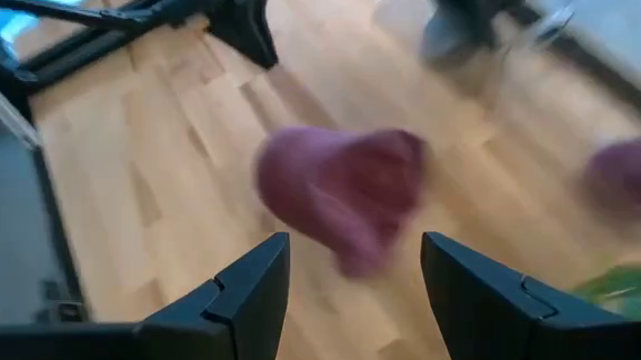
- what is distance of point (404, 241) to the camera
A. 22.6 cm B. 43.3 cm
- B
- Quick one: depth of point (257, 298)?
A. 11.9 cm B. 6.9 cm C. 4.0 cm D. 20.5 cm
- B
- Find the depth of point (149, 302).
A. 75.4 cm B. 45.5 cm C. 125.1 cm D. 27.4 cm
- B
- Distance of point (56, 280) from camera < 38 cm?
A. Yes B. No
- B
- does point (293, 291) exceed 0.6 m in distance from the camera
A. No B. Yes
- A
